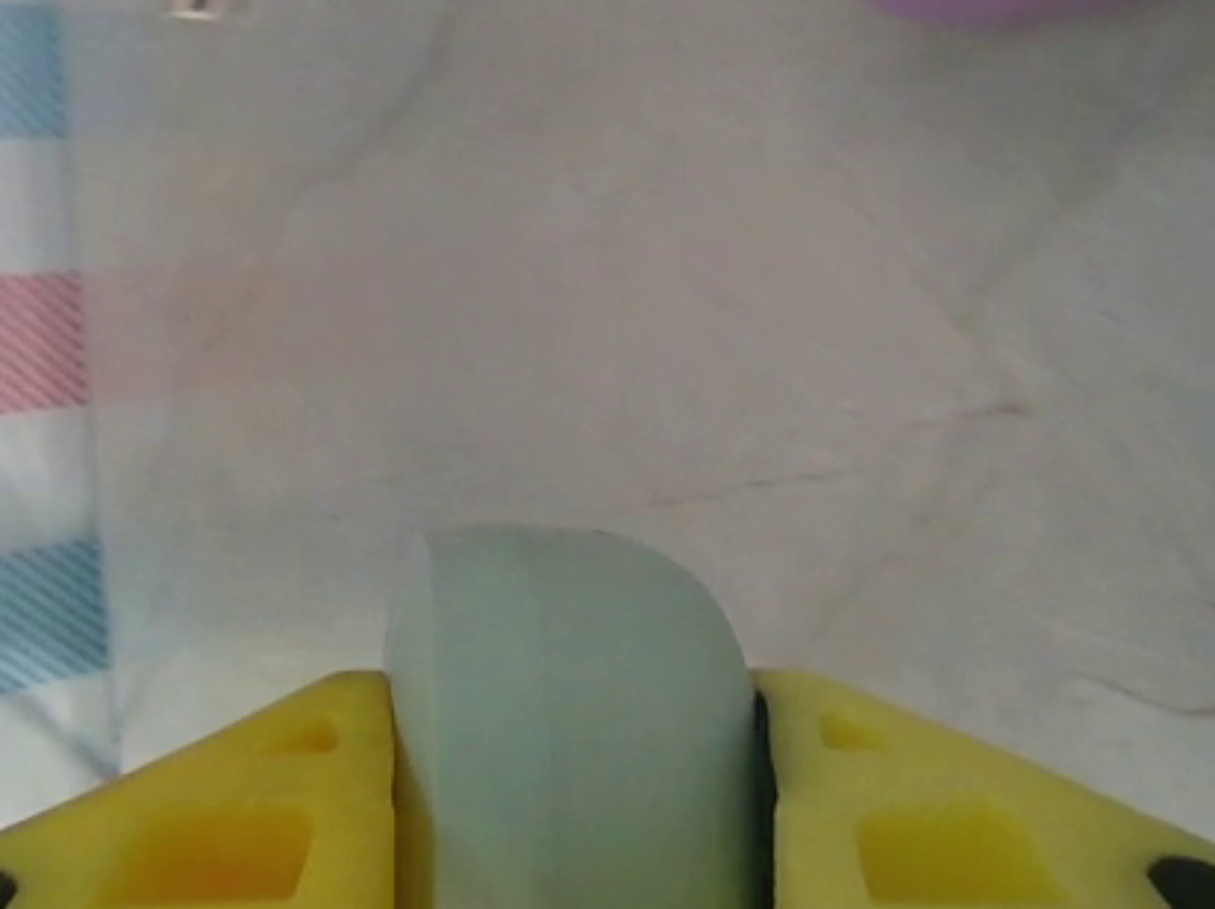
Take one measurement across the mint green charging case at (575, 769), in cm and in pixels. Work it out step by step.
True span: about 2.3 cm
Edge pixels: (407, 769), (754, 769)
Span in the image = 754 - 407 = 347 px
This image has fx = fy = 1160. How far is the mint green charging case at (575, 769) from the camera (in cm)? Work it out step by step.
Depth = focal length * true span / span in the image = 1160 * 2.3 / 347 = 7.7 cm
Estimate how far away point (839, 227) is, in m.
0.224
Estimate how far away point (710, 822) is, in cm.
7.8
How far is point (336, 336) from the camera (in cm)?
41.0
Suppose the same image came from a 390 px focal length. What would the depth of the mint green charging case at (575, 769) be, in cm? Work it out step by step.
Depth = focal length * true span / span in the image = 390 * 2.3 / 347 = 2.6 cm
